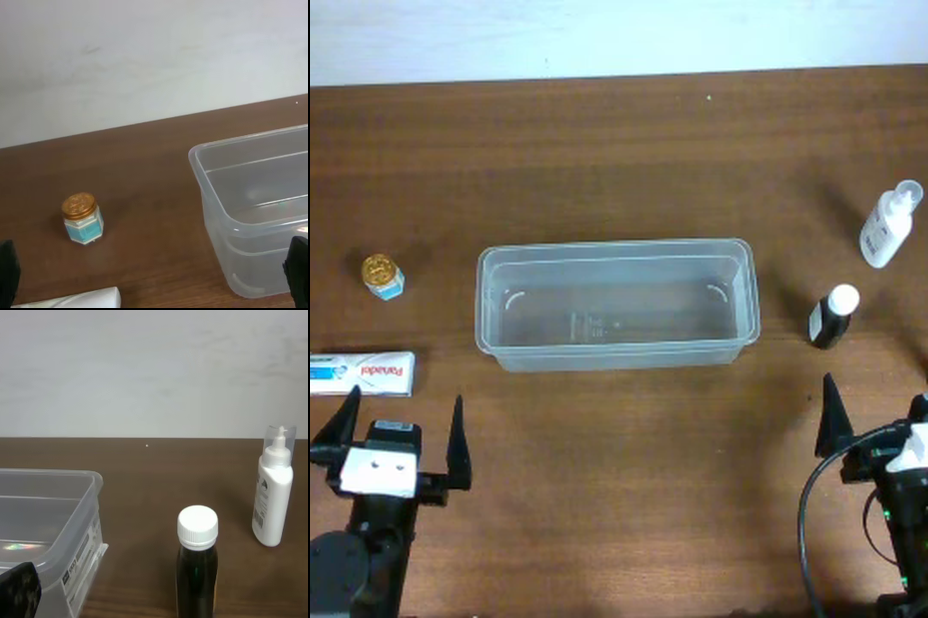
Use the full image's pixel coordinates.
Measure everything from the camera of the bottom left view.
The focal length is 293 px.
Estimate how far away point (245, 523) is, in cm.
37.8
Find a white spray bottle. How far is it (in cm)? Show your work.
Position in the image: (274, 488)
Edge pixels: (256, 483), (291, 487)
Apparent size = sqrt((291 - 256)**2 + (487 - 483)**2) = 35 px
Actual size ~ 3.6 cm
Depth = focal length * actual size / apparent size = 293 * 3.6 / 35 = 30.1 cm
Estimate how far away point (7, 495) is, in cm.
32.4
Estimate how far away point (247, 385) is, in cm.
56.5
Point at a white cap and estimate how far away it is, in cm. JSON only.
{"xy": [198, 526], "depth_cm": 20.6}
